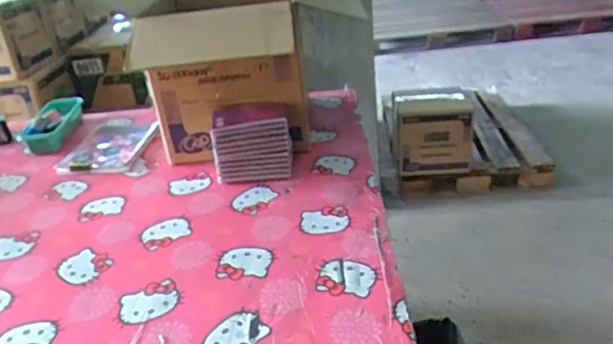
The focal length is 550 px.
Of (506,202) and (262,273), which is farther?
(506,202)

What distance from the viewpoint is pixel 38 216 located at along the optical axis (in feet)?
3.154

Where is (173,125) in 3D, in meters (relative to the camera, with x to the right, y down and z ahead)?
(-0.255, -0.090, 1.043)

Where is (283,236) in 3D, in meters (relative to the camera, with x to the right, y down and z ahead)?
(-0.035, 0.099, 0.841)

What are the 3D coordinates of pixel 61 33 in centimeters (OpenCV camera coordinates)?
(-109.9, -62.2, 244.4)

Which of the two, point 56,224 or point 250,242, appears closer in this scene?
point 250,242

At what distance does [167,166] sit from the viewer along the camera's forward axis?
1092 millimetres

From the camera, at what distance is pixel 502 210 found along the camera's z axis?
7.736 feet

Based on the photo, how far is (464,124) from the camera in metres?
2.231

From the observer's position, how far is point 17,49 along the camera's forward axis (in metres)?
2.125

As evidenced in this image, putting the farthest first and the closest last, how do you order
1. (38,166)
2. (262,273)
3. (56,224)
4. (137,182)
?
(38,166) > (137,182) > (56,224) > (262,273)

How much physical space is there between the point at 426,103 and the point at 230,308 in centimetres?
185.3

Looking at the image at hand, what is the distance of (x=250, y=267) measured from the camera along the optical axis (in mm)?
788

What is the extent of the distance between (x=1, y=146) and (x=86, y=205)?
0.429 m

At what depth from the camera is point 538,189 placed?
2360 mm

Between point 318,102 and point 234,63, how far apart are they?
37.7 cm

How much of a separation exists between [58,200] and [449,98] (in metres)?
1.806

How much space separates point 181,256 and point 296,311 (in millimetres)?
221

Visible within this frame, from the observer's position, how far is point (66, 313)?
73.2 cm

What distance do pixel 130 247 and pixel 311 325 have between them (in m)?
0.342

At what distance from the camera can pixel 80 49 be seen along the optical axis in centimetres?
248.6

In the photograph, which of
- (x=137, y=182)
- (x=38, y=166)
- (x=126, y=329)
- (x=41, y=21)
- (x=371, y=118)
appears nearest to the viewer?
(x=126, y=329)

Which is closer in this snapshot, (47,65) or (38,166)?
(38,166)
